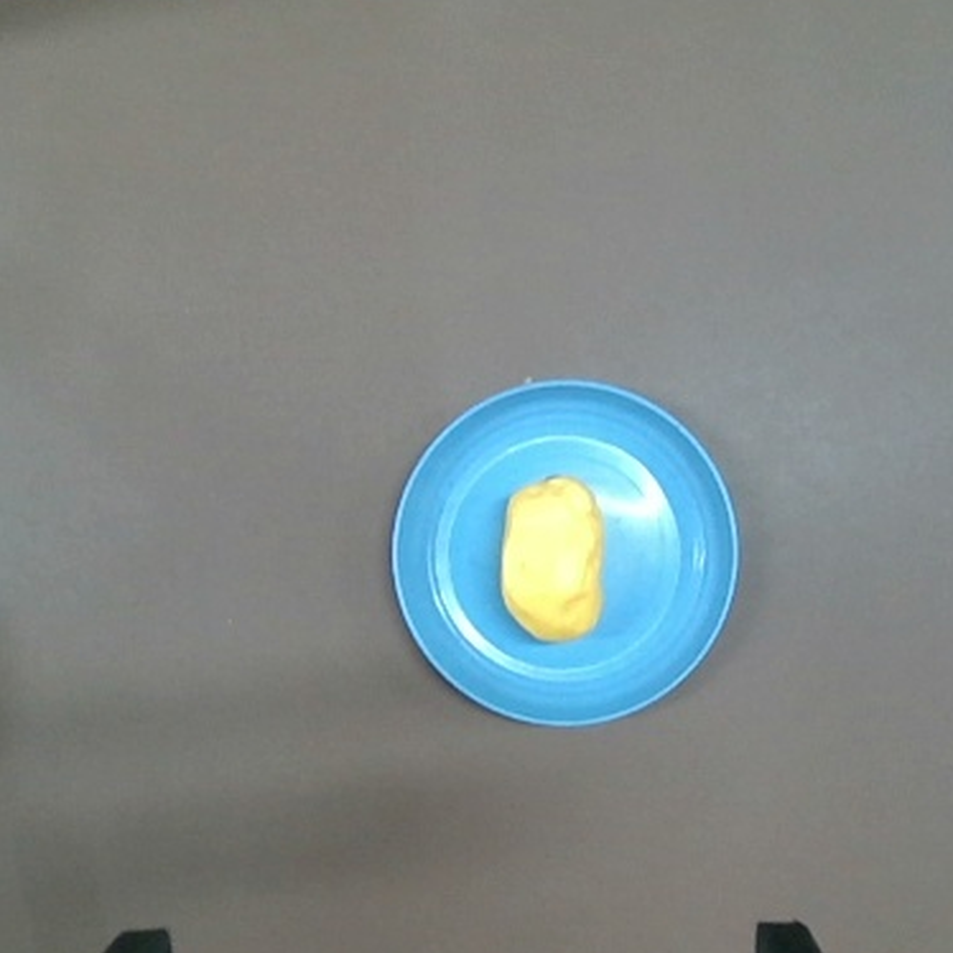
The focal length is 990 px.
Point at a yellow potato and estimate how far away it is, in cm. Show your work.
Pixel: (556, 526)
Opposite edges: (552, 477), (552, 640)
Apparent size = 640 - 477 = 163 px
Physical size ≈ 9.0 cm
Distance = focal length · physical size / apparent size = 990 · 9.0 / 163 = 54.7 cm
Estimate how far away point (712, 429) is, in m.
0.58
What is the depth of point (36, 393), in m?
0.59
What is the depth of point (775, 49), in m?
0.57
